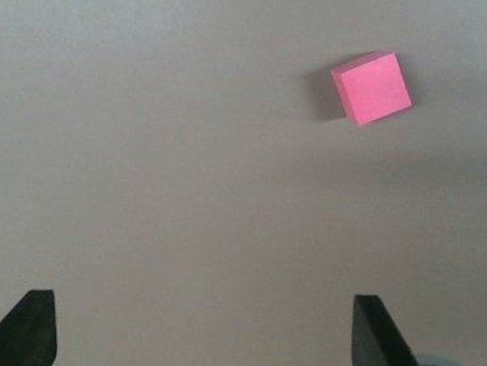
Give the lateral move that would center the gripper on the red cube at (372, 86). Right by 15.1 cm.
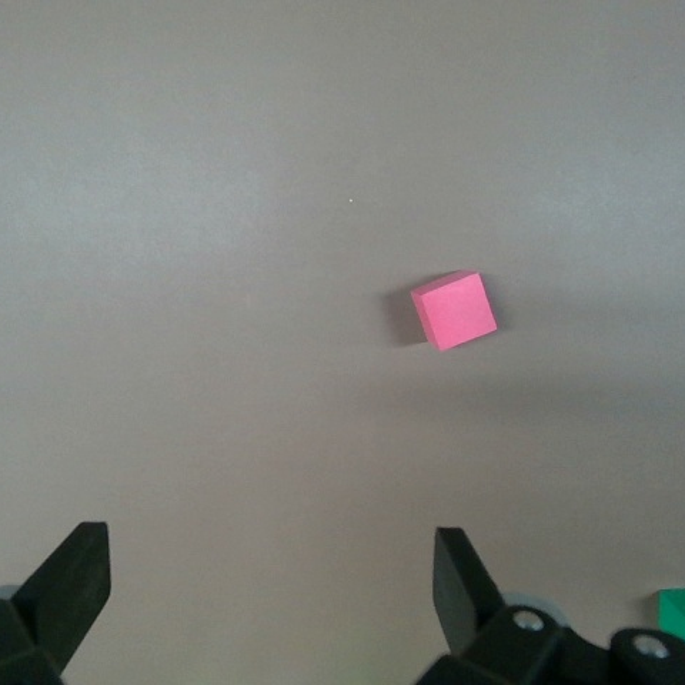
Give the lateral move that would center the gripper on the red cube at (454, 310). Right by 15.1 cm.
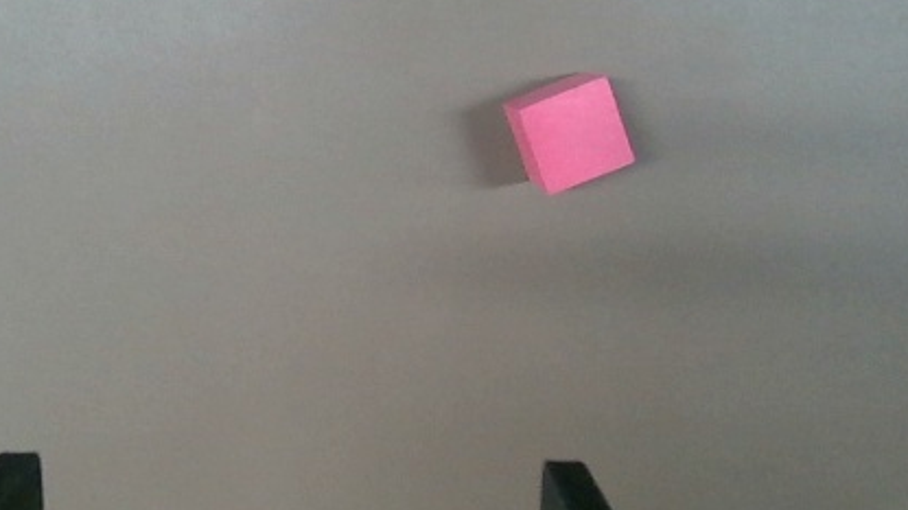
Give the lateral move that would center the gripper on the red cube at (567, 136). Right by 15.0 cm.
